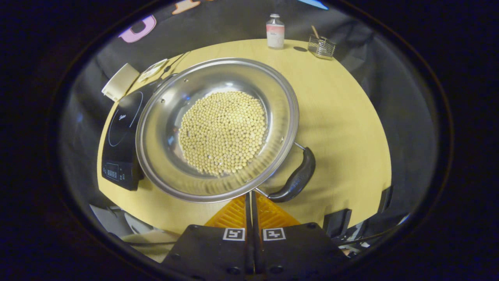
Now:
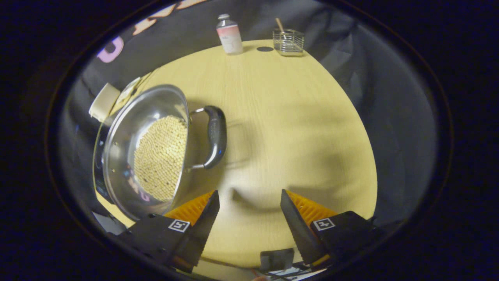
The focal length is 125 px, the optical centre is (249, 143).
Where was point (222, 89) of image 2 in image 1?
hidden
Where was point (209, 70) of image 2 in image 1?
[258, 58]
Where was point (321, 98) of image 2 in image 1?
[349, 93]
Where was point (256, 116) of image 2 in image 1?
[312, 98]
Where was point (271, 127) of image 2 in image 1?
[323, 107]
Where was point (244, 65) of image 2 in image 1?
[289, 60]
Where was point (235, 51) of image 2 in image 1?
[278, 46]
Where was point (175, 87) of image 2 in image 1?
[256, 62]
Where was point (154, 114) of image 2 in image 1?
[213, 84]
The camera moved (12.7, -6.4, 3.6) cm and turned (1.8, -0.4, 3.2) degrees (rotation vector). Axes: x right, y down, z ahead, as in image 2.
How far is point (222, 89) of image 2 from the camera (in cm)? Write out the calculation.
Same point in image 1: hidden, so can't triangulate
Depth ~ 24.8 cm
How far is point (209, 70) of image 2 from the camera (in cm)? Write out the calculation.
Same point in image 1: (258, 58)
Lens distortion: too large to triangulate
Depth ~ 28.7 cm
